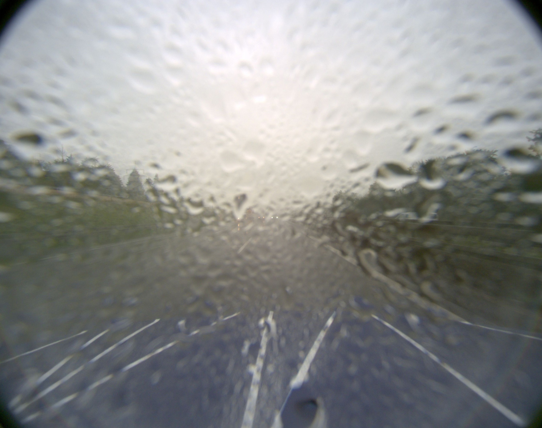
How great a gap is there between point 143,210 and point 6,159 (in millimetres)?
74182

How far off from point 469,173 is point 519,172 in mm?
6464

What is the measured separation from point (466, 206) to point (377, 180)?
28476 mm

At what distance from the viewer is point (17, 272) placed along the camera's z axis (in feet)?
19.3

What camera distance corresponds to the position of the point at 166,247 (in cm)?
996

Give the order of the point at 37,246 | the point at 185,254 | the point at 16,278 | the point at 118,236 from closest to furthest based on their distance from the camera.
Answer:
the point at 16,278 < the point at 185,254 < the point at 37,246 < the point at 118,236

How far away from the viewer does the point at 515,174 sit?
2301cm

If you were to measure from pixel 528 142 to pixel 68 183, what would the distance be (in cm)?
12207

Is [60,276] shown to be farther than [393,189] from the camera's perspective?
No

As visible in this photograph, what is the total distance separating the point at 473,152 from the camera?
97.9 ft

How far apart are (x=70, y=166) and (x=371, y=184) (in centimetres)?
11150

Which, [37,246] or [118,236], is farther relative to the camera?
[118,236]

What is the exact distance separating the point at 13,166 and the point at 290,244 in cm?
9450

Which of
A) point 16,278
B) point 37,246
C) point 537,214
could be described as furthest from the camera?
point 537,214

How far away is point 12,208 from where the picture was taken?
43.7ft

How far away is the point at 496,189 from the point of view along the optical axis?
24.5 meters

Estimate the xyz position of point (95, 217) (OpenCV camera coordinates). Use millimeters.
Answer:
(-16835, 86, 18178)

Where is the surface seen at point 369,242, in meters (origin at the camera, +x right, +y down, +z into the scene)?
(4.35, 1.16, 8.48)

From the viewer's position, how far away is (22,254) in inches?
353

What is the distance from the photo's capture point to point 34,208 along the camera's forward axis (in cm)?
1478

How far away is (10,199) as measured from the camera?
14.5 metres

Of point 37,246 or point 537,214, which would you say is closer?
point 37,246

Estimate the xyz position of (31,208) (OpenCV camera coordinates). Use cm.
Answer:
(-1853, -62, 1469)
